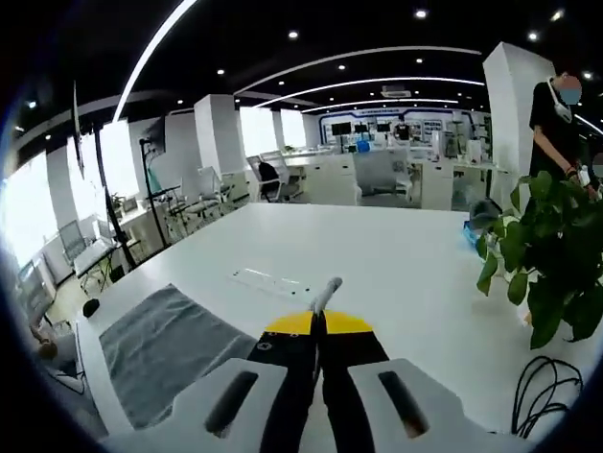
Estimate the camera's range to the point at <148, 204>. Round it. Don't use digits. -> Two hundred nineteen centimetres
What is the Euclidean distance between the point at <323, 114> and the point at <271, 157>? Round it. Don't use digits. -> Three hundred ninety-nine centimetres
I'd like the distance from the camera to the point at <323, 114>. Round it. Don't use digits. -> Five hundred sixty-eight centimetres
Who is nearer to the camera, the worktop located at <381, 256> or the point at <383, 117>? -> The worktop located at <381, 256>
Estimate the distance from the camera to the point at <271, 157>. Round it. Don't use digits. -> Two hundred seventy-nine centimetres
Out of the point at <361, 132> and the point at <193, 364>, which one is the farther away? -> The point at <361, 132>
What's the range from the camera to the point at <473, 299>? Round it. Don't use digits. -> Thirty centimetres
